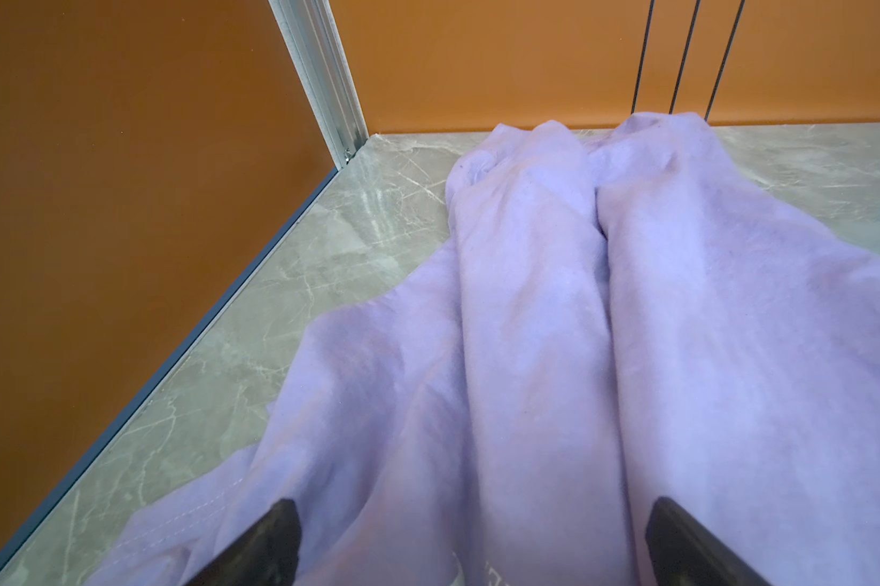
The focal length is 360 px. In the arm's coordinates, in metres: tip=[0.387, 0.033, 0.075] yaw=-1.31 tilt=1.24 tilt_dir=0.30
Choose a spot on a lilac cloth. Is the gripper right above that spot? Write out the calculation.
Lilac cloth: pixel (640, 337)
Where the gripper would land: (484, 551)
Error right in the image ≈ 0.066 m
Error up in the image ≈ 0.065 m
Image right, in the arm's axes = (cos(yaw), sin(yaw)) = (cos(-1.31), sin(-1.31)) = (0.258, -0.966)
Image up, in the arm's axes = (-sin(yaw), cos(yaw)) = (0.966, 0.258)
Move = error right · image right + error up · image up = 0.066 · (0.258, -0.966) + 0.065 · (0.966, 0.258) = (0.080, -0.047) m
Goal = tip + move = (0.387, 0.033) + (0.080, -0.047) = (0.467, -0.014) m
Length of the move = √(0.080² + (-0.047)²) = 0.093 m
Lined up (within 0.02 m)? 0.093 ≥ 0.02, so no
